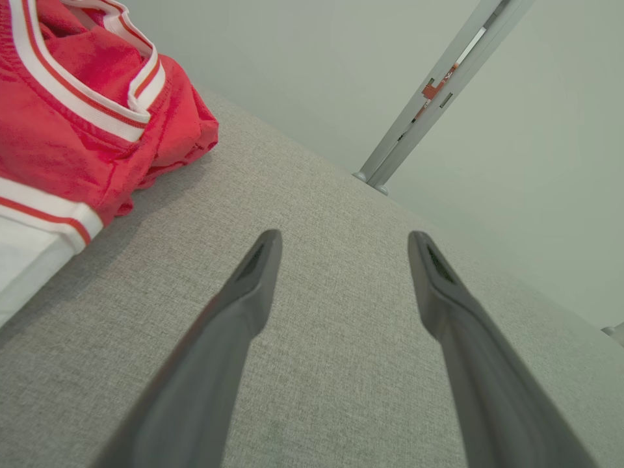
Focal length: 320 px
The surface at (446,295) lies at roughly eight centimetres from the camera.
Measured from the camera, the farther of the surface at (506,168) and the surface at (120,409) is the surface at (506,168).
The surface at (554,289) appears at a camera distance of ninety centimetres.
